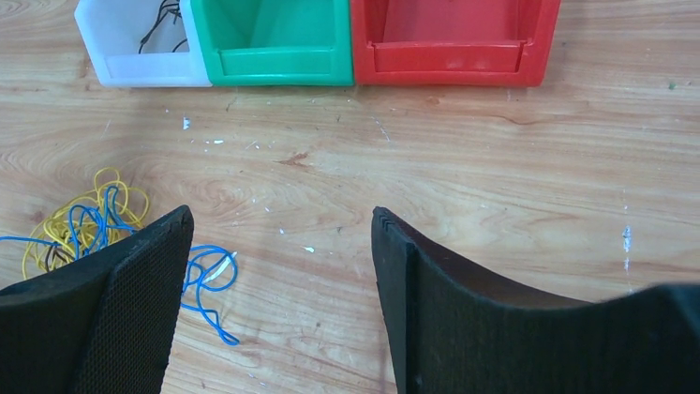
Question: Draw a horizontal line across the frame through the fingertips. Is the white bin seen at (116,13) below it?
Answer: No

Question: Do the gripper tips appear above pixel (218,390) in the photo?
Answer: Yes

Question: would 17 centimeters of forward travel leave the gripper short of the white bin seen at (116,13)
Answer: Yes

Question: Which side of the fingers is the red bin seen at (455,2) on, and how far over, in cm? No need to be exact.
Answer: right 13

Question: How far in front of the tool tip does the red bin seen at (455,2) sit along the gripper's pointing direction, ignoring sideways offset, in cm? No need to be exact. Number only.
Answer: 22

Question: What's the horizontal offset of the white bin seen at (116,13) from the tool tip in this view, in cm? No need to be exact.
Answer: left 17

